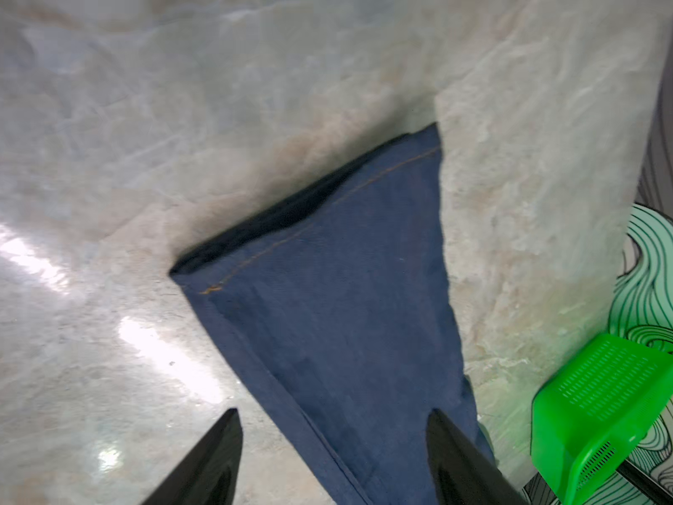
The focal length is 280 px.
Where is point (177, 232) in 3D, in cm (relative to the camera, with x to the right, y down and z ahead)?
(-8.2, -0.9, 14.6)

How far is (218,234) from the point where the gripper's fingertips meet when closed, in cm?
10.8

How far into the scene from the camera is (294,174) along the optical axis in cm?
16.1

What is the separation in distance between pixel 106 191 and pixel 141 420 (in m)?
0.136

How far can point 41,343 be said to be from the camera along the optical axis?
0.136 metres

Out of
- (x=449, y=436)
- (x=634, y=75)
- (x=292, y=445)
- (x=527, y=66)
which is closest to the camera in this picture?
(x=449, y=436)

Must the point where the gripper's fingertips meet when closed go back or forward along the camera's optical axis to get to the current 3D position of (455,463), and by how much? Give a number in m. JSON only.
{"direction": "back", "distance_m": 0.021}

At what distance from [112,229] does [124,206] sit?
0.49 inches

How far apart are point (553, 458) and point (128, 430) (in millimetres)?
661

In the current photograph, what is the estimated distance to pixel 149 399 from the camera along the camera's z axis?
0.566ft

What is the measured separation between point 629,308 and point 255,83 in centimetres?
68.1

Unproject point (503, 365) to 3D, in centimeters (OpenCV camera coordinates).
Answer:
(23.1, 14.6, 39.0)

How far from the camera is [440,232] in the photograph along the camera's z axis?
225mm

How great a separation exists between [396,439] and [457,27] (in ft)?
1.129

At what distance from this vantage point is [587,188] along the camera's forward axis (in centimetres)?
31.1

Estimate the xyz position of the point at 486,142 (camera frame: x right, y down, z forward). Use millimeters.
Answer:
(113, -78, 218)

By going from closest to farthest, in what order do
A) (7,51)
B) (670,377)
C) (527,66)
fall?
(7,51) < (527,66) < (670,377)

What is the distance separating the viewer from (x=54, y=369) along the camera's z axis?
143mm

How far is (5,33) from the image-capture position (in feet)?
0.324

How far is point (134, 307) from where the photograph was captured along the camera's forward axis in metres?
0.149

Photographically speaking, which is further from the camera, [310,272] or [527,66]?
[527,66]

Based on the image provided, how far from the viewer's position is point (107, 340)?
15.0cm

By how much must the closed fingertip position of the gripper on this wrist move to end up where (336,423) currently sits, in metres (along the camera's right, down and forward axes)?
(0.001, 0.091, 0.160)

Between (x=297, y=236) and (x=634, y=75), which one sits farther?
(x=634, y=75)

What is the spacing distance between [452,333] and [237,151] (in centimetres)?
25.5

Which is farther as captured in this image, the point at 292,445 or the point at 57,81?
the point at 292,445

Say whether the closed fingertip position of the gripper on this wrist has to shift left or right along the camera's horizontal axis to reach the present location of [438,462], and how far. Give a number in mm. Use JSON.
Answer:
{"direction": "right", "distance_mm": 32}
